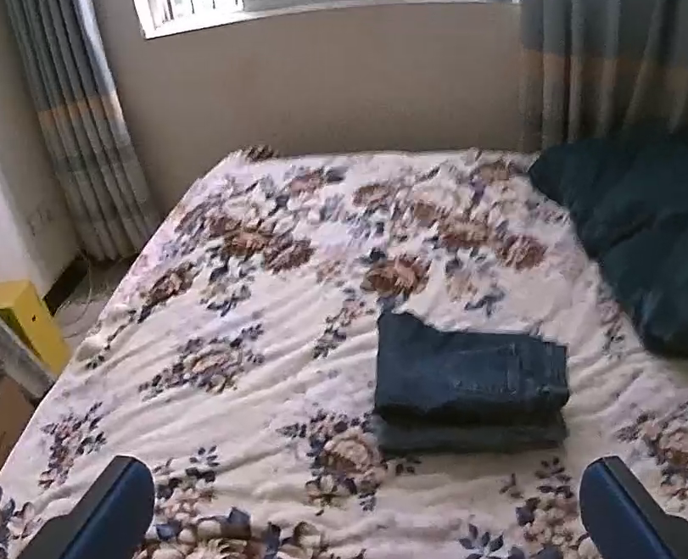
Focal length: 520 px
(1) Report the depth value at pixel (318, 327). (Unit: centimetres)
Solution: Around 108.9 cm.
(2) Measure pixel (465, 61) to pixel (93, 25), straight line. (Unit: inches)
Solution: Around 56.2 in.
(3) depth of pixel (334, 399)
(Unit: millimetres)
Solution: Around 930 mm.
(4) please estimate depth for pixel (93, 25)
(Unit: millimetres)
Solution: Around 1702 mm.
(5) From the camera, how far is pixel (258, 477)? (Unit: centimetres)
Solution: Around 80.9 cm.
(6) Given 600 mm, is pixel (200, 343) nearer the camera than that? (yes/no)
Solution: No.
